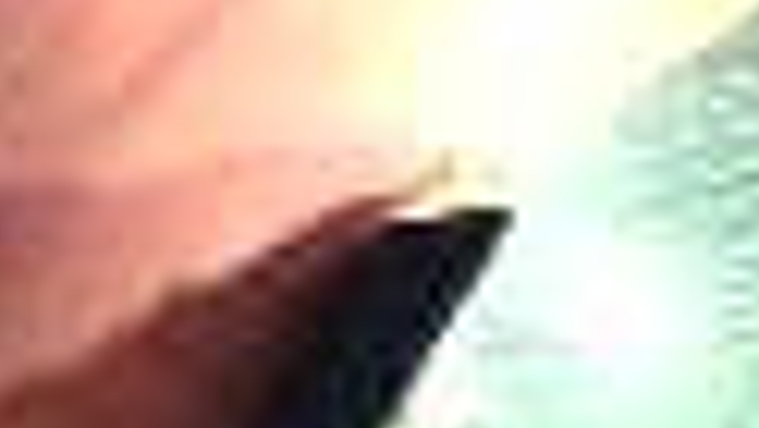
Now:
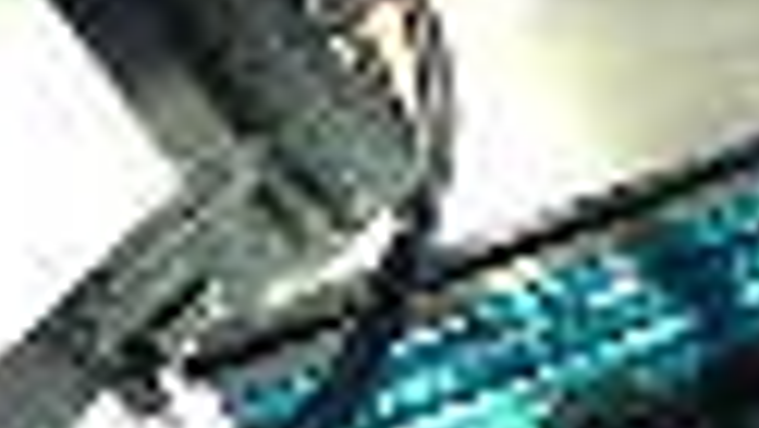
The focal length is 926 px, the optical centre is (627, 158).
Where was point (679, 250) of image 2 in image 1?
out of view
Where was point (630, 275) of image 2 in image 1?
out of view
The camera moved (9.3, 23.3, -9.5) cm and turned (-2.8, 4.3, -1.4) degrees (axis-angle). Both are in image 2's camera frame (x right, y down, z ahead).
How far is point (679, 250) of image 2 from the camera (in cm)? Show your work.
Same point in image 1: out of view, so can't triangulate
Depth ≈ 45.7 cm
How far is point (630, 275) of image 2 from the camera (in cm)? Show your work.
Same point in image 1: out of view, so can't triangulate
Depth ≈ 44.7 cm
